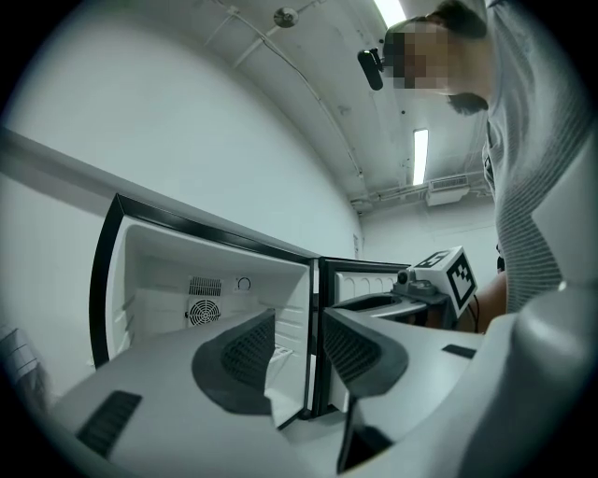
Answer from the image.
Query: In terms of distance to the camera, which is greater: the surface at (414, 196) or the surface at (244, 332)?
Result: surface at (414, 196)
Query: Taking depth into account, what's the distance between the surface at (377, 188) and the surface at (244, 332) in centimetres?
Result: 365.1
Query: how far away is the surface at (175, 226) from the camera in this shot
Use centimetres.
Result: 15.1
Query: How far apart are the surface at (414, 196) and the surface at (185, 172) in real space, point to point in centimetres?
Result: 415.2
